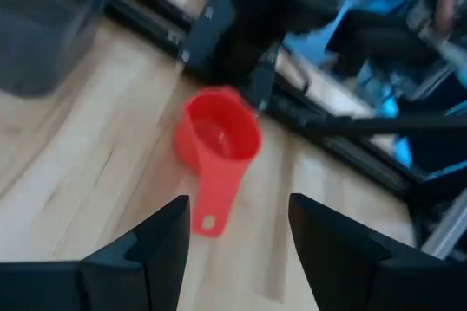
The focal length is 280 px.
the red cup seen at (x=220, y=138) range from camera - 0.30m
